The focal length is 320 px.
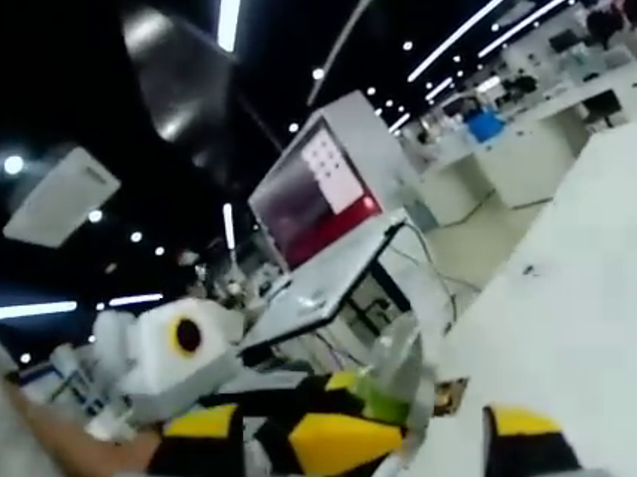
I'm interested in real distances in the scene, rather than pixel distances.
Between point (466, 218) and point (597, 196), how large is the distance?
127.65 inches

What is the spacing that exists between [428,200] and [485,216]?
29.26 inches

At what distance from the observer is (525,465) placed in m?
0.050

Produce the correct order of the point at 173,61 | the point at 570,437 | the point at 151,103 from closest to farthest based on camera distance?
the point at 570,437 → the point at 173,61 → the point at 151,103

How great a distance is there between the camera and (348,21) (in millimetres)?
2902

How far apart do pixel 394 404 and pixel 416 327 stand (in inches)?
1.45

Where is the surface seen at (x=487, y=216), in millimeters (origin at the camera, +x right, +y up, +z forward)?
(1782, 268, 2996)

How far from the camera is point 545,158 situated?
6.653ft

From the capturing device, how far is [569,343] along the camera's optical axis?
24.3 cm

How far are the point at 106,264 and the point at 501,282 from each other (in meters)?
5.032

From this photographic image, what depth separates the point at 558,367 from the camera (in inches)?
9.05

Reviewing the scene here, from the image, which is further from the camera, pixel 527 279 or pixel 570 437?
pixel 527 279

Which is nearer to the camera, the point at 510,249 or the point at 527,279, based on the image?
the point at 527,279

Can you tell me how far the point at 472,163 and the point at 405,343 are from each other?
150.98 inches

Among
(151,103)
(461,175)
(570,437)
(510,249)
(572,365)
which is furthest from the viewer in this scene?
(461,175)

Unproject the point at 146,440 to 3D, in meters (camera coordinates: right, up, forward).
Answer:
(-0.119, -0.125, 0.151)

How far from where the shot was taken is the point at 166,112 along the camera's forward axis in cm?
71.4

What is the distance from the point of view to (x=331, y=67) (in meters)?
3.955

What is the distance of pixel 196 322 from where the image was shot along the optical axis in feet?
0.614

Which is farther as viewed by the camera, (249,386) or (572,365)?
(572,365)

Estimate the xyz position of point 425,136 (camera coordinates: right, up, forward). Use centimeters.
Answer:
(164.0, 165.6, 456.6)

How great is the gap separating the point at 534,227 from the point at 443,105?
4942mm

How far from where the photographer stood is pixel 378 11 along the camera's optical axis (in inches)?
120.76
